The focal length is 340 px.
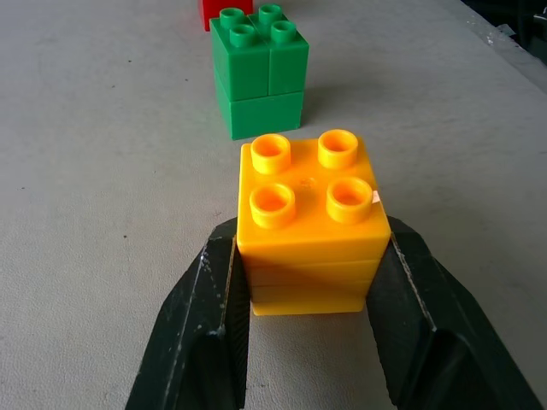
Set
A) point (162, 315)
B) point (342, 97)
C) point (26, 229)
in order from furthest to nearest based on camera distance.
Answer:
point (342, 97) > point (26, 229) > point (162, 315)

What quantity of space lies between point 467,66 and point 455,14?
0.239 feet

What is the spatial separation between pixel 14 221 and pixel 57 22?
0.536ft

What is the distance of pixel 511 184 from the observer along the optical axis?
0.431 ft

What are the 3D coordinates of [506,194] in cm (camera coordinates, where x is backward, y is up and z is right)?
(-12.8, 0.5, 8.9)

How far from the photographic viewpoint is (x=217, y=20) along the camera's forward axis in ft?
0.45

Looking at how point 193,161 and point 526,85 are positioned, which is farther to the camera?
point 526,85

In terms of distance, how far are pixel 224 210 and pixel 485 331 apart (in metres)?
0.08

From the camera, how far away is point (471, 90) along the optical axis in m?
0.17

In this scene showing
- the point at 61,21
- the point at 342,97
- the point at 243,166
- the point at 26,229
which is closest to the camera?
the point at 243,166

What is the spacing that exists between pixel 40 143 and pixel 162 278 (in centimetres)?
9.2

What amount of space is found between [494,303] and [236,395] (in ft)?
0.25

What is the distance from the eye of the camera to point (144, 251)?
109 mm

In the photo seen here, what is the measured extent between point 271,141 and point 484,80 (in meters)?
0.16

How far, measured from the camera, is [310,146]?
0.09 metres

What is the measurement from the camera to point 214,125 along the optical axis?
153mm

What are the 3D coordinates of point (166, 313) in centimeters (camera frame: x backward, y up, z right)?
(-6.7, -2.2, -2.2)

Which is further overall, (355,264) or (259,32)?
(259,32)

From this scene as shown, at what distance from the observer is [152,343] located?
0.205 ft

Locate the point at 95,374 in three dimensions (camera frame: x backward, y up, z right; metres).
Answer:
(-0.086, -0.044, -0.046)

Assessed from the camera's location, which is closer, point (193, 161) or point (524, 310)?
point (524, 310)

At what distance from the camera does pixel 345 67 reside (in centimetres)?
18.5

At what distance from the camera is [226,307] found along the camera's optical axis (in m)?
0.06
